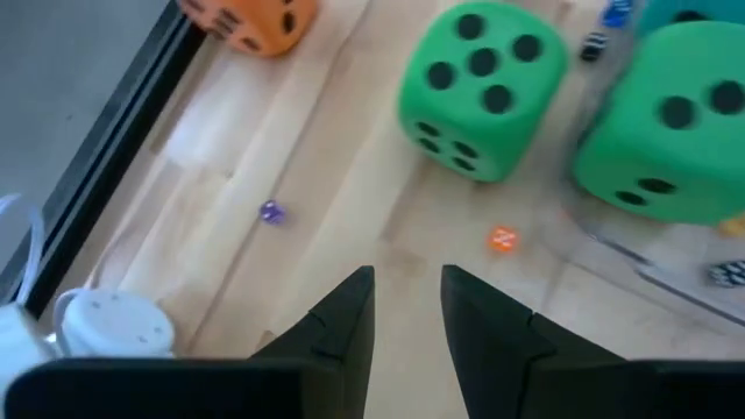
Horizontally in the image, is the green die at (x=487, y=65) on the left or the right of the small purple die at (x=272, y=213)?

Right.

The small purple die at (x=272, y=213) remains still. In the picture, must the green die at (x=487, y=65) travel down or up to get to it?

Down.

